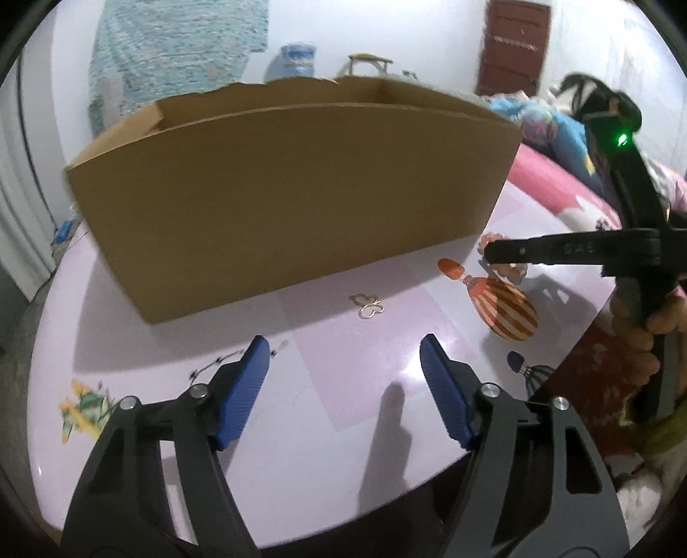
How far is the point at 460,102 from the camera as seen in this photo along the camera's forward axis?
0.653 feet

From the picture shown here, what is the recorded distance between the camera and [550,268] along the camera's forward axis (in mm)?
207

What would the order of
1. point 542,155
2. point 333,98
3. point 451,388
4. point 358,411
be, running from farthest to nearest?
point 542,155 → point 333,98 → point 358,411 → point 451,388

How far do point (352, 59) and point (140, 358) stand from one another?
2.29 metres

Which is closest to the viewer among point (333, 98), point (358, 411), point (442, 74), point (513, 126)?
point (358, 411)

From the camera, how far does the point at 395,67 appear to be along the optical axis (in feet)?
5.79

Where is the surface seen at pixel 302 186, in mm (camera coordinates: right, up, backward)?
(-21, 41, -118)

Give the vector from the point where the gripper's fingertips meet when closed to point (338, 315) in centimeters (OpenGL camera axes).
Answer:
(-0.5, 1.0, -3.0)

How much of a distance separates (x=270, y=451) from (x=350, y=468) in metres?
0.04

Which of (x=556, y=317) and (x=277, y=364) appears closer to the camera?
(x=277, y=364)

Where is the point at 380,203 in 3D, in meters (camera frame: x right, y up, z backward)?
(0.020, 0.041, -0.149)

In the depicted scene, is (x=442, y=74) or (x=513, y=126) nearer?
(x=513, y=126)

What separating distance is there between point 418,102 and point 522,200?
6.99 inches

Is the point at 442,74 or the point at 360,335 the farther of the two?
the point at 442,74

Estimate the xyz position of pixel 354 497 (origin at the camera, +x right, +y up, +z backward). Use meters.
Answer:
(0.004, -0.103, -0.090)

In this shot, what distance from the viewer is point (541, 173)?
0.995ft

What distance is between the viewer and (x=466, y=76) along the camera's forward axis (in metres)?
2.04

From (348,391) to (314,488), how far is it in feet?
0.18

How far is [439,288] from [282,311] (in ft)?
0.36

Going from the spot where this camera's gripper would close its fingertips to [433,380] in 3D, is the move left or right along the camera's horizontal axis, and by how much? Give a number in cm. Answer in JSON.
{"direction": "right", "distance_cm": 3.6}

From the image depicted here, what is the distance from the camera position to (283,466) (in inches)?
3.86

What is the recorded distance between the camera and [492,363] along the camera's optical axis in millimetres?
142

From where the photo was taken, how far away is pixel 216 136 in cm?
8.0

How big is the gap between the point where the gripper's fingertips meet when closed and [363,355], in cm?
1.9

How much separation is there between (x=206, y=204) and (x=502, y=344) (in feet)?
0.63

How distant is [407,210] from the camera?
165 millimetres

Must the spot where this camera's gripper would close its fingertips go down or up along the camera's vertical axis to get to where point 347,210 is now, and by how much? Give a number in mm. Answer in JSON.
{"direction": "up", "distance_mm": 70}
